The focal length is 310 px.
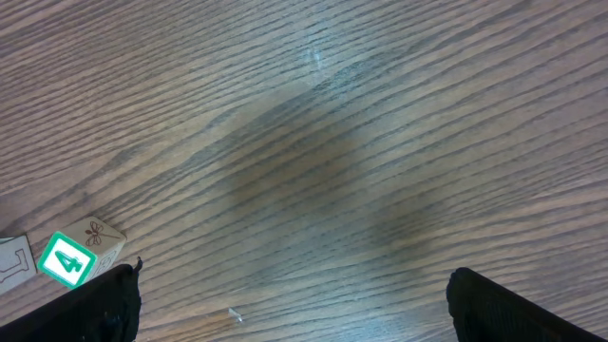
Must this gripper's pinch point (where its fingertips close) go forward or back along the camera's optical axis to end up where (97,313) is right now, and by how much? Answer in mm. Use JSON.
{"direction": "back", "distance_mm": 20}

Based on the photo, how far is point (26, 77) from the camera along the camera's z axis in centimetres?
19.9

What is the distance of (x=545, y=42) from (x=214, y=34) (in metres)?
0.201

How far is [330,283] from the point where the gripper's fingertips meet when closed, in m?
0.129

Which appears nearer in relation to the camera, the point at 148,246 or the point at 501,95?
the point at 501,95

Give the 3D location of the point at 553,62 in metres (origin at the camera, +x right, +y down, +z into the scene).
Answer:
(0.153, -0.065, 0.185)

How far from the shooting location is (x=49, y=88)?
0.655 ft

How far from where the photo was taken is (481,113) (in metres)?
0.192

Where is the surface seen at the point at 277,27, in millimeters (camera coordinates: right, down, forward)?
(-14, -87, 188)

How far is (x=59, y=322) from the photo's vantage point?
0.208 feet

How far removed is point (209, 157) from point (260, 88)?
5.6 cm

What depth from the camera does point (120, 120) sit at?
0.201 m

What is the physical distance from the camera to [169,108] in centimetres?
19.9

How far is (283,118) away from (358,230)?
3.52 inches

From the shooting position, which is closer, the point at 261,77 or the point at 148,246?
the point at 261,77

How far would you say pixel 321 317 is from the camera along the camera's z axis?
0.219 m

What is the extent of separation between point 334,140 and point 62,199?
192 mm

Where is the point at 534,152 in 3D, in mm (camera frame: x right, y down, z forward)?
(148, -11, 194)

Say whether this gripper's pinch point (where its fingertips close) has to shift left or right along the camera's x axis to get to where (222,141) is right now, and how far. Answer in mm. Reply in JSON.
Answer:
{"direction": "left", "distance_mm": 51}

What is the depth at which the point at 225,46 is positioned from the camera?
0.191 metres

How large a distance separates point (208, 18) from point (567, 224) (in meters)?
0.266

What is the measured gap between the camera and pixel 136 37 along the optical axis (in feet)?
0.631

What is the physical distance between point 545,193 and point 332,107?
0.489 feet

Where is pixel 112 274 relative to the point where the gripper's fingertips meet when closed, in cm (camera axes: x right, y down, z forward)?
(-5.1, -0.7, -1.2)
